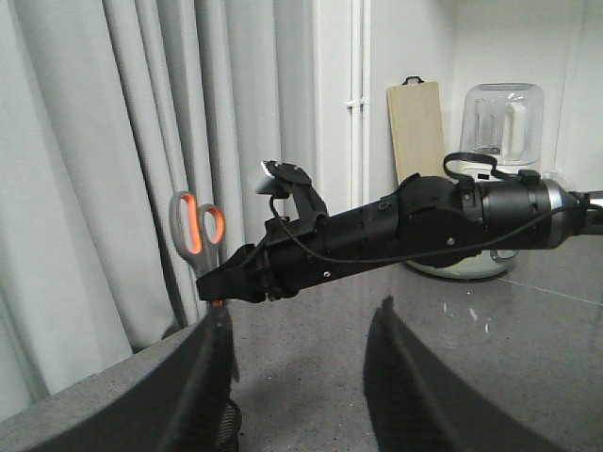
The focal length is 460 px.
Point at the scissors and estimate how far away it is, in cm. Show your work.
Location: (198, 250)
Edge pixels: (197, 208), (197, 277)
Span in the image = 277 - 208 = 69 px
Real span ≈ 7.2 cm
Depth = focal length * real span / span in the image = 460 * 7.2 / 69 = 48.0 cm
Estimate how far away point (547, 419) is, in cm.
59.0
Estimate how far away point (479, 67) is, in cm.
142.8
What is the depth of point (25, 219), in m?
0.589
